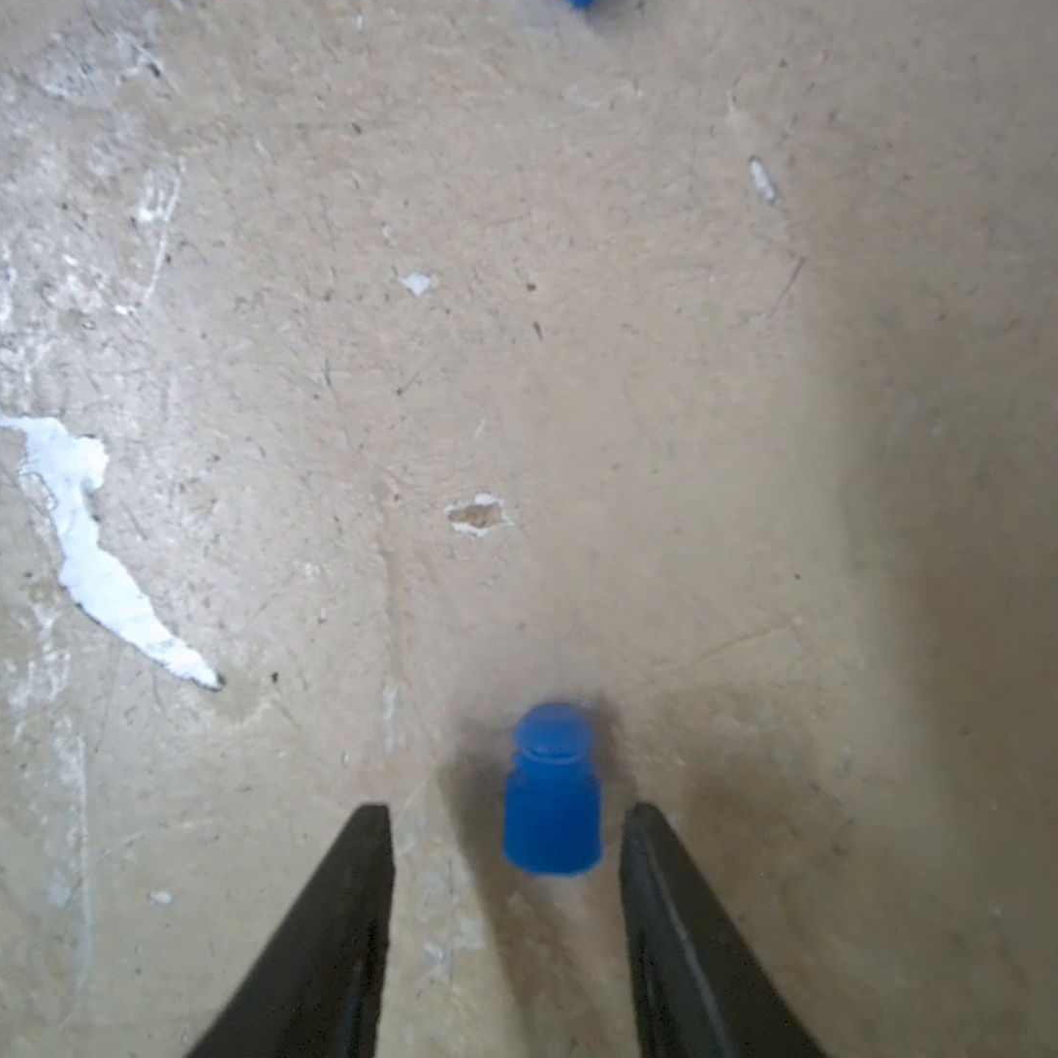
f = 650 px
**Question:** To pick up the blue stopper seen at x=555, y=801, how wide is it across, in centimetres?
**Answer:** 1.5

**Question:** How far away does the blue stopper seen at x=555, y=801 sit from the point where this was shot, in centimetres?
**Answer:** 10.2

